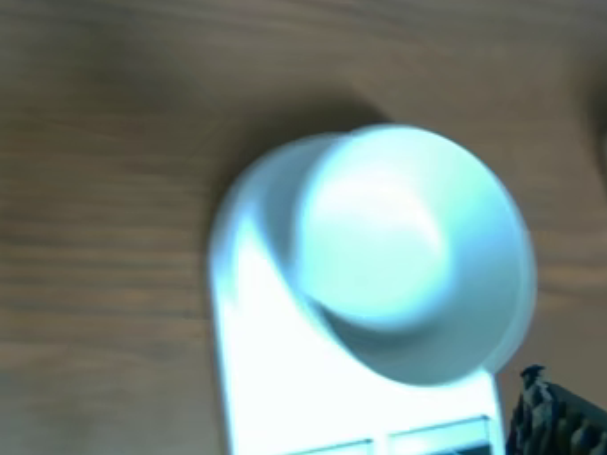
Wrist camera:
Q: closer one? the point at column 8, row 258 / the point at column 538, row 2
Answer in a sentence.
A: Between the point at column 8, row 258 and the point at column 538, row 2, the one that comes first in depth is the point at column 8, row 258.
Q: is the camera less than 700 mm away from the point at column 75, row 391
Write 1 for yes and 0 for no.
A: 1
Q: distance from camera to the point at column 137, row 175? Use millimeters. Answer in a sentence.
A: Relative to the camera, the point at column 137, row 175 sits at a depth of 307 mm.
